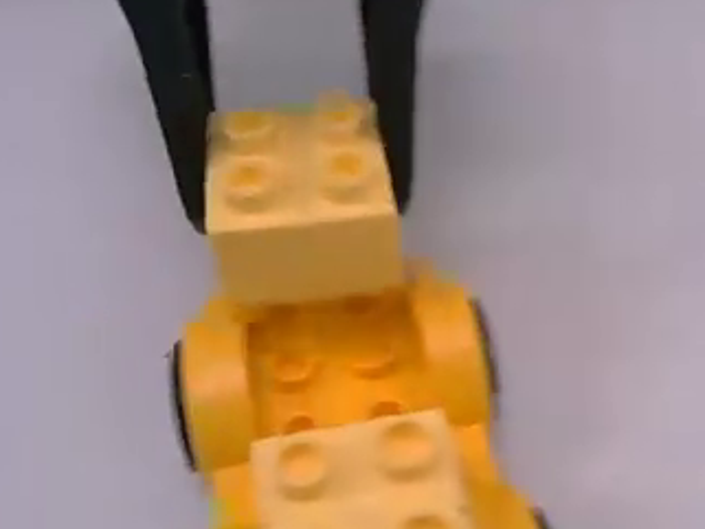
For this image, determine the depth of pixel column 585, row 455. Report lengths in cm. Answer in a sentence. The distance between the lens and pixel column 585, row 455 is 17.6cm.
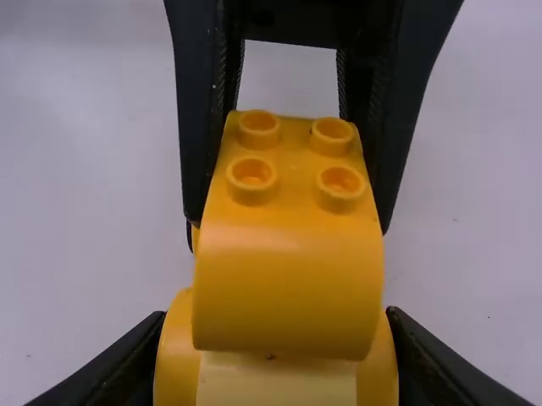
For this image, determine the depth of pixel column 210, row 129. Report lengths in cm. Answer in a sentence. The distance between the lens and pixel column 210, row 129 is 6.6cm.
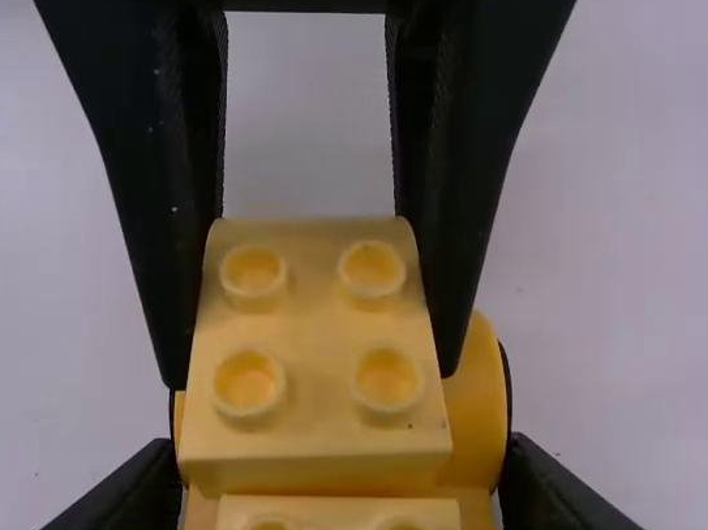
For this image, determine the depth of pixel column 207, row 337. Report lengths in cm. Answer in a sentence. The distance between the lens and pixel column 207, row 337 is 6.9cm.
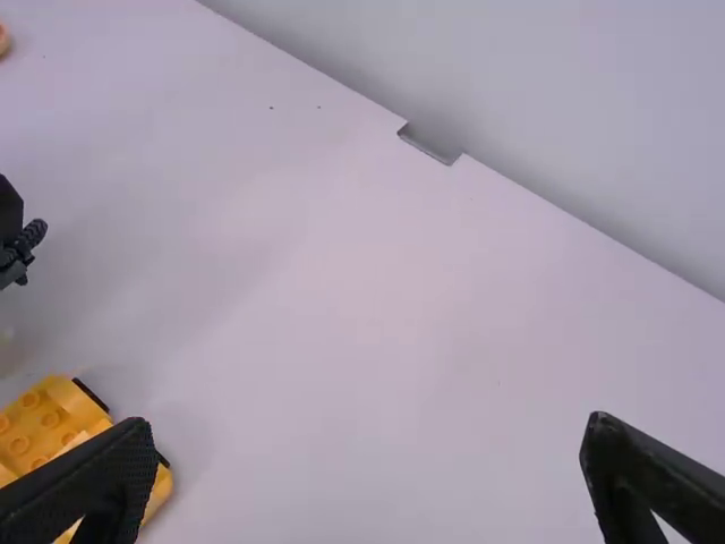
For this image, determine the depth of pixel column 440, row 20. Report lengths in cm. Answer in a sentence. The distance between the lens and pixel column 440, row 20 is 40.0cm.
